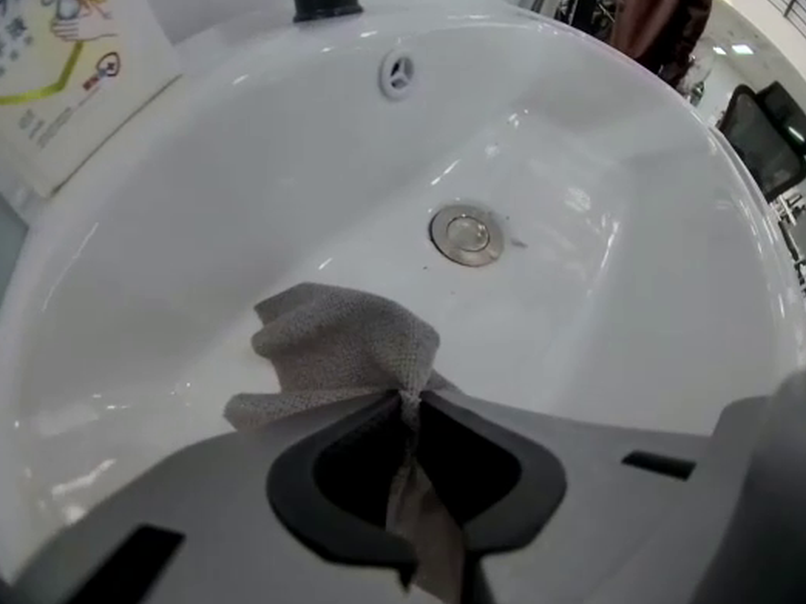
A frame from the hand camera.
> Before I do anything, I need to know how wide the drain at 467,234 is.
That'd be about 60mm.
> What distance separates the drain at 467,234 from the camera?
Around 181mm.
